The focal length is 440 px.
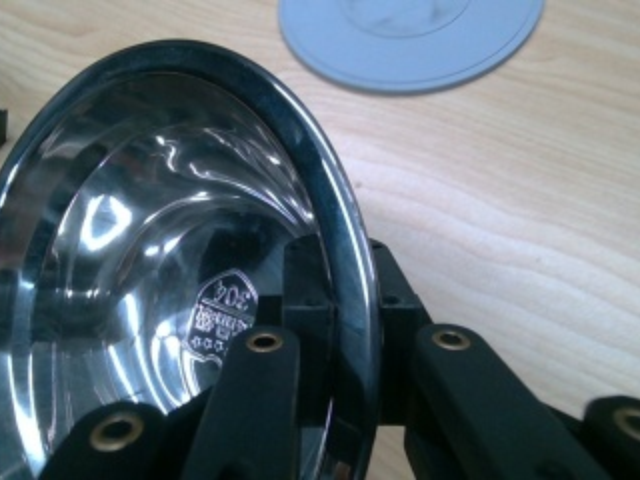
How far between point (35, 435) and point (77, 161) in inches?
3.71

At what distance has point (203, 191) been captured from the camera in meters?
0.157

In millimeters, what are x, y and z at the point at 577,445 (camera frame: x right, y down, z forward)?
(29, 23, 51)

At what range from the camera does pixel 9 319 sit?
149mm

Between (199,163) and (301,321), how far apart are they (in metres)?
0.091

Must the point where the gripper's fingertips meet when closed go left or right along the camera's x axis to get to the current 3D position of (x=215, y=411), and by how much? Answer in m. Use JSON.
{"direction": "left", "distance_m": 0.016}

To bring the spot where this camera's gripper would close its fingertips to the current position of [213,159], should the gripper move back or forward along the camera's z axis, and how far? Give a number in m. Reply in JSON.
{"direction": "forward", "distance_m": 0.031}

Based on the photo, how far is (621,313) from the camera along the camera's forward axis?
0.191 metres

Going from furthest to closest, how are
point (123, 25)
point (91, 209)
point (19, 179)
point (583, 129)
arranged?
point (123, 25) → point (583, 129) → point (91, 209) → point (19, 179)

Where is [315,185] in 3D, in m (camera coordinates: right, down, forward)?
(-0.001, -0.010, 0.081)

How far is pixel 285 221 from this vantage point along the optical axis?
0.142 metres

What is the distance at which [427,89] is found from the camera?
24.4 centimetres

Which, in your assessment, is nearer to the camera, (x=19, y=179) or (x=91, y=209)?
(x=19, y=179)

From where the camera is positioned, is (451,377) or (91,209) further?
(91,209)

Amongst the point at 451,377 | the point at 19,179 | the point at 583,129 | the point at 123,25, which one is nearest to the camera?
the point at 451,377

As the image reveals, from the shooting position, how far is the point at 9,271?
148 millimetres

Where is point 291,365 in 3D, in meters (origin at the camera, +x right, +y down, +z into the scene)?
(-0.004, 0.018, 0.064)

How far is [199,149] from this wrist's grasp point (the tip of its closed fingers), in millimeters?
64

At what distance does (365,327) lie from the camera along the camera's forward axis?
0.244 feet

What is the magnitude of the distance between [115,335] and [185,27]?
0.225m

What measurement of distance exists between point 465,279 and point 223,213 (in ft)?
0.379

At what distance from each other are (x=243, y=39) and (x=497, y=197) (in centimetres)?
18.7

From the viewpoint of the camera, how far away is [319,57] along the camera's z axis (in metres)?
0.261

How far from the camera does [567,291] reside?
0.197 metres

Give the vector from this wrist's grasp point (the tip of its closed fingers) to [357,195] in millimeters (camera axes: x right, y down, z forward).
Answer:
(16, -30, 114)

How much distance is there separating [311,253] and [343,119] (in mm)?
169

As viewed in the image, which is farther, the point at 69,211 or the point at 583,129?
the point at 583,129
